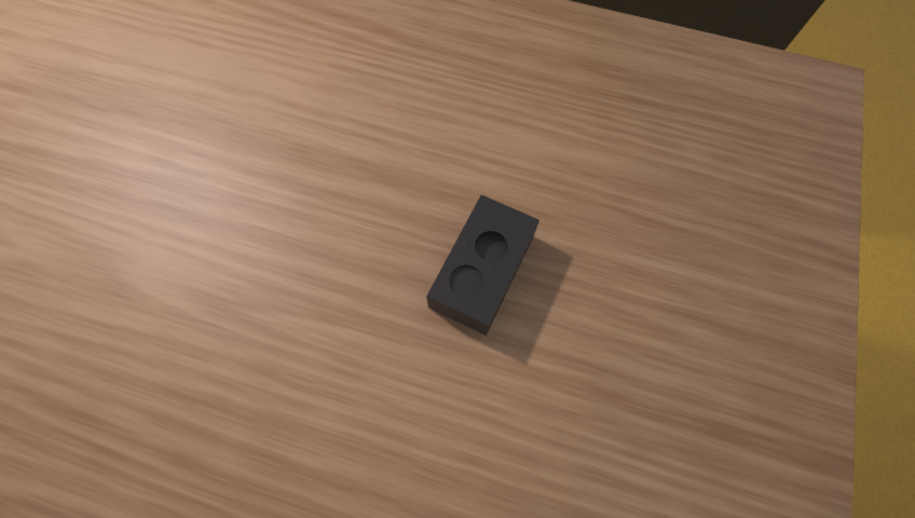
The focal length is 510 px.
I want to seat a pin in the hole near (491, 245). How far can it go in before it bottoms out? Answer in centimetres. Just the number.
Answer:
0.9
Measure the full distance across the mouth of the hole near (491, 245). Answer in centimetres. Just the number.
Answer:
2.5
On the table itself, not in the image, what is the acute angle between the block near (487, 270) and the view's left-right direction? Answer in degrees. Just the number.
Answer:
64
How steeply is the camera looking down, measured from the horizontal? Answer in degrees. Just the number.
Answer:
69
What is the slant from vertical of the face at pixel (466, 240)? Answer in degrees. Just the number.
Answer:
90
